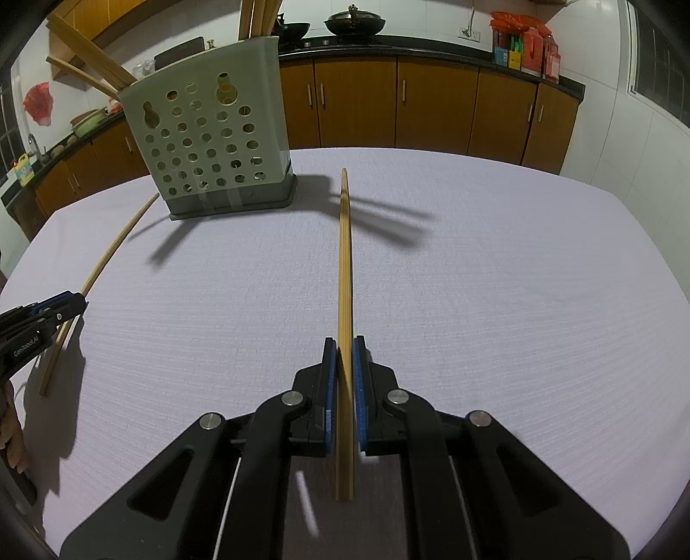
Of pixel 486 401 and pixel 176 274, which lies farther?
pixel 176 274

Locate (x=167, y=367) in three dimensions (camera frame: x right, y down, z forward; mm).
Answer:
(-105, 52, 125)

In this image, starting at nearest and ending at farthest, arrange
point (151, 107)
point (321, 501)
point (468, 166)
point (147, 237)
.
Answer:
1. point (321, 501)
2. point (151, 107)
3. point (147, 237)
4. point (468, 166)

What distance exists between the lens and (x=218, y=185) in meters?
0.200

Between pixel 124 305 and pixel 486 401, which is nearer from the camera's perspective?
pixel 486 401

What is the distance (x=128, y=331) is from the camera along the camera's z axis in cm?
14.0

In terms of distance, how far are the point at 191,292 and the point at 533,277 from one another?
24.5 cm

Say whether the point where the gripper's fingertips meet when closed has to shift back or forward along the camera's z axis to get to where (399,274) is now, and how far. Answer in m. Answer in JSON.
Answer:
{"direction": "forward", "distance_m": 0.037}

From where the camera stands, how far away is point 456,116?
1077 mm

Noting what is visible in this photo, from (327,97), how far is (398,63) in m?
0.375

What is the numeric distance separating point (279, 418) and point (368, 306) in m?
0.094

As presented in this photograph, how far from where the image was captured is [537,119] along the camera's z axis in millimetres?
988

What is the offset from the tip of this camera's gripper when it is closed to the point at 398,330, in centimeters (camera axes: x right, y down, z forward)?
(2.8, -0.9, 1.1)

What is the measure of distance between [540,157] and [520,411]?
5.685ft

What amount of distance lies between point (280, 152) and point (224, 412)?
0.184 m

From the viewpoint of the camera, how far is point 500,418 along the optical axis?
0.336 ft

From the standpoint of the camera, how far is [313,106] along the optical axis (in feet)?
3.494

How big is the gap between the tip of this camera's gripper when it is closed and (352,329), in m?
0.016

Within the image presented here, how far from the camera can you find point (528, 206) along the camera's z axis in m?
0.221

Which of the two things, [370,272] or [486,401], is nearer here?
[486,401]

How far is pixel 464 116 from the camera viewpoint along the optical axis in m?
1.066

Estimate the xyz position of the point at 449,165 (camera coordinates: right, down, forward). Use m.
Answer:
(0.121, -0.132, 0.271)

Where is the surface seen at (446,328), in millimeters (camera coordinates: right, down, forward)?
(56, 28, 139)

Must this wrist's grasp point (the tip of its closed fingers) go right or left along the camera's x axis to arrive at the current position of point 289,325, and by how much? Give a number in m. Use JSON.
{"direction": "left", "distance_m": 0.032}

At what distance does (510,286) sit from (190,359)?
20.7cm

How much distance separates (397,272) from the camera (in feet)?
0.550

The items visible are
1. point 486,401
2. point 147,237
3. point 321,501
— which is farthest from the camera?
point 147,237
